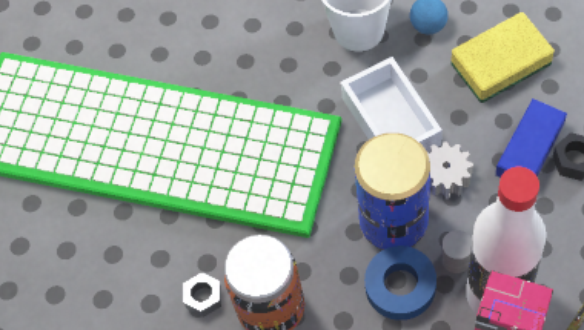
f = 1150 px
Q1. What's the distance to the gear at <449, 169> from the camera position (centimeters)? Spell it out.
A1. one hundred ten centimetres

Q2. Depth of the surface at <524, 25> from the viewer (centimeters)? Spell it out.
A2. one hundred sixteen centimetres

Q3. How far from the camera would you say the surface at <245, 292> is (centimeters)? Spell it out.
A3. ninety-seven centimetres

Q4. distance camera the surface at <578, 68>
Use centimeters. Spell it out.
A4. one hundred sixteen centimetres

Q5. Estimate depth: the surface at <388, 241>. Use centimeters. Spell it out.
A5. one hundred six centimetres

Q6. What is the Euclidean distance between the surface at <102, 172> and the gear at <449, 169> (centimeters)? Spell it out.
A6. thirty-three centimetres

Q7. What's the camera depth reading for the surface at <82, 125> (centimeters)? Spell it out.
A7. one hundred sixteen centimetres

